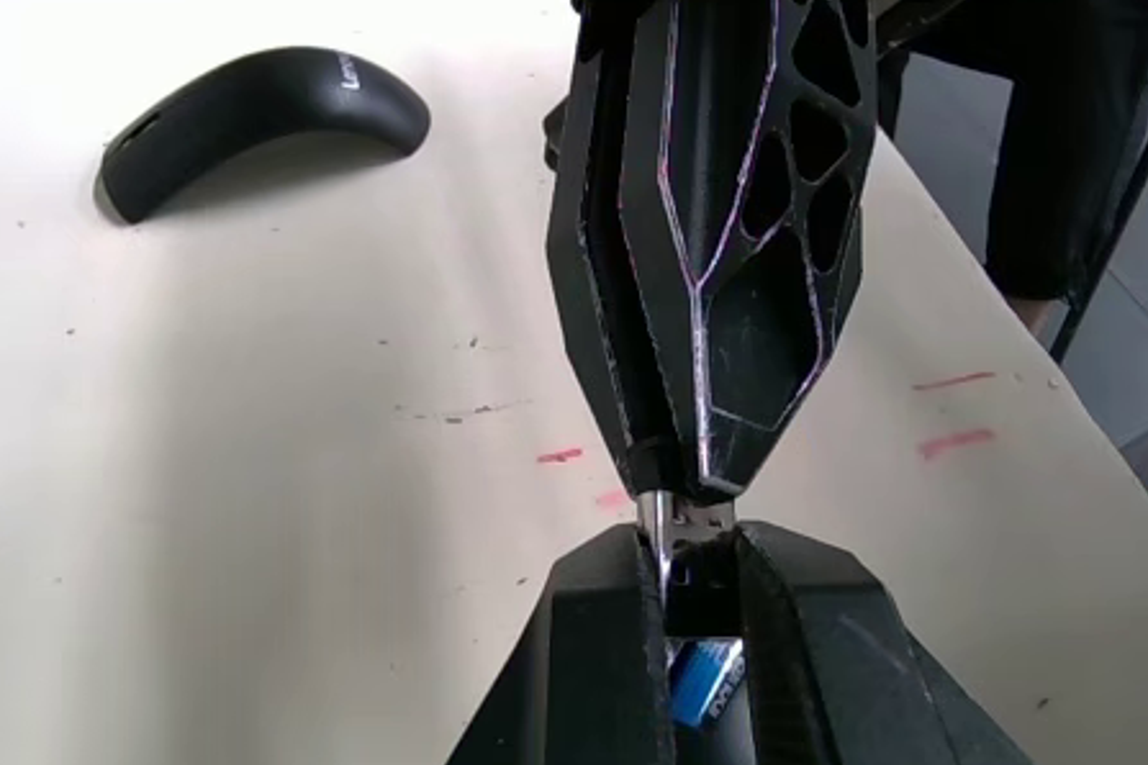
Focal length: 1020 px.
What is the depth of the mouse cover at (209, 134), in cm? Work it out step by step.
True size ≈ 10.9 cm
Endpoints: (101, 161), (407, 85)
Apparent size = √((407 − 101)² + (161 − 85)²) = 315 px
Depth = focal length × true size ÷ apparent size = 1020 × 10.9 ÷ 315 = 35.3 cm
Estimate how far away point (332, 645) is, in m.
0.23
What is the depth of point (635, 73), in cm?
10.9
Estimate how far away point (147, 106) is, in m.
0.39
